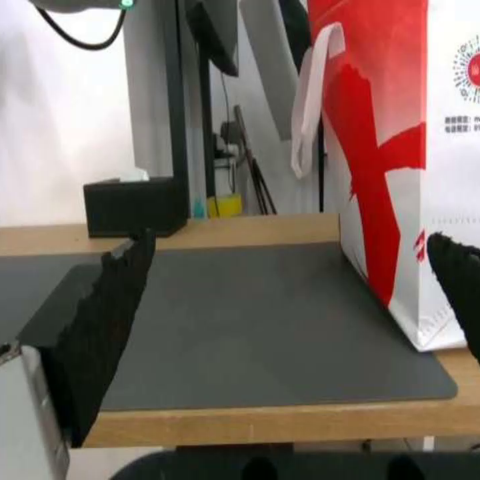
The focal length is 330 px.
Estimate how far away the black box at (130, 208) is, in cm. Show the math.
Physical size ≈ 22.6 cm
Edge pixels: (86, 210), (188, 206)
Apparent size = √((188 − 86)² + (210 − 206)²) = 102 px
Distance = focal length × physical size ÷ apparent size = 330 × 22.6 ÷ 102 = 73.1 cm
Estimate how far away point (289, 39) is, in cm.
171.6
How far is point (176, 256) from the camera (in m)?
0.599
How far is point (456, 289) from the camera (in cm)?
10.5
